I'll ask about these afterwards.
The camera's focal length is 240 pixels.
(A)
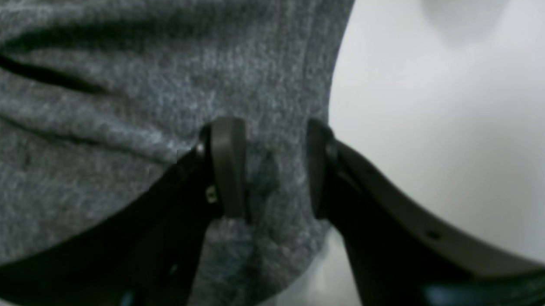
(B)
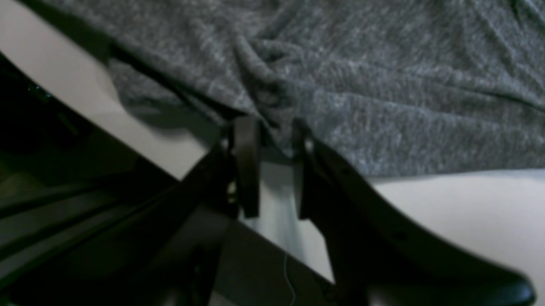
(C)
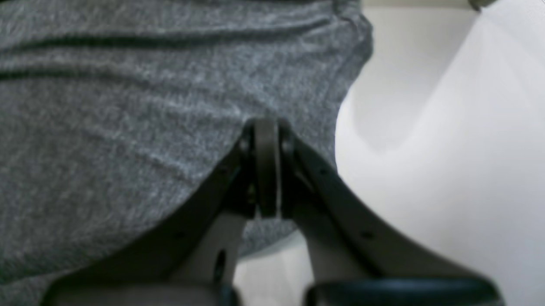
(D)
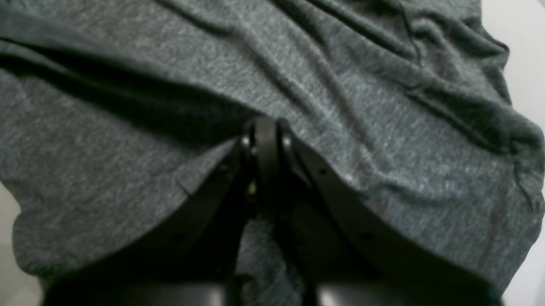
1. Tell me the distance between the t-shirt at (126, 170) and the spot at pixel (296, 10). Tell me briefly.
They're about 19.5 cm apart.
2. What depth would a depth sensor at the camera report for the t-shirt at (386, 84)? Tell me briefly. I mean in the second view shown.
Approximately 13.4 cm.
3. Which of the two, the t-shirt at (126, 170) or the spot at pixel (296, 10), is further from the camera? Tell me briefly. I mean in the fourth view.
The spot at pixel (296, 10) sits farther back.
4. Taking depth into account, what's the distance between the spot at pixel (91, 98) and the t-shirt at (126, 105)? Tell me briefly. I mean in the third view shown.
Somewhere around 2.3 cm.
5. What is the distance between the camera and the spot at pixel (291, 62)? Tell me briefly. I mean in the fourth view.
Somewhere near 21.0 cm.
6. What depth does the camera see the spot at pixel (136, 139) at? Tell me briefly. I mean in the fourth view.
Depth: 16.5 cm.
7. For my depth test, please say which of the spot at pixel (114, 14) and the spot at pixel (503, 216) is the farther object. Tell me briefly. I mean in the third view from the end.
The spot at pixel (503, 216) sits farther back.
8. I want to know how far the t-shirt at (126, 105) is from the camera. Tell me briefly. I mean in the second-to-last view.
It's about 17.6 cm away.
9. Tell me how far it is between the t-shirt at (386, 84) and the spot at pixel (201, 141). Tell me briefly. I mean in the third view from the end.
Approximately 11.0 cm.
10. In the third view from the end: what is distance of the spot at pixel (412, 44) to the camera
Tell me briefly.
It's about 13.7 cm away.
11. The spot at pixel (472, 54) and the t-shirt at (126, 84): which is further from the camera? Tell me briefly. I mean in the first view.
Looks like the spot at pixel (472, 54).
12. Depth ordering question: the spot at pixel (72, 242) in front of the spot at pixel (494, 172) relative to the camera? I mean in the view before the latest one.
yes
